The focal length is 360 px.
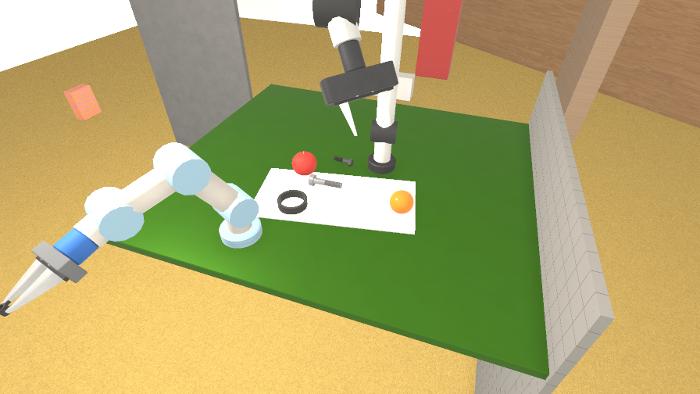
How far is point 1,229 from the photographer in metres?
2.093

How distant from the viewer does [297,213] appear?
110.0cm

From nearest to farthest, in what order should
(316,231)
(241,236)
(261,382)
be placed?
(241,236) → (316,231) → (261,382)

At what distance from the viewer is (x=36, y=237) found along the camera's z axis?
2.049 meters

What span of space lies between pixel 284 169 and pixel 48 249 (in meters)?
0.697

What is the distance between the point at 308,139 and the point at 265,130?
0.196 m

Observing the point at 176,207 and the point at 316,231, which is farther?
the point at 176,207

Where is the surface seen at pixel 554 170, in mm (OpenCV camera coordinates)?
(578, -76, 1029)

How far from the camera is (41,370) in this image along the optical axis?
147.9 centimetres

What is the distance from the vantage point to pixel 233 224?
0.929 meters

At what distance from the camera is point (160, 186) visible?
2.546 ft

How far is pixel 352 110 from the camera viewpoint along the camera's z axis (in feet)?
5.390

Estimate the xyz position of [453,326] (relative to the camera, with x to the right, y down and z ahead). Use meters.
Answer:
(0.233, 0.291, 0.820)

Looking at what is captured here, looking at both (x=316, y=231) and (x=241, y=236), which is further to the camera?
(x=316, y=231)

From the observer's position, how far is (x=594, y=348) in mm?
1578

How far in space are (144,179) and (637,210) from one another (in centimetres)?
270.3

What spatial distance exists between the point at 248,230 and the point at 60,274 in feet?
1.353
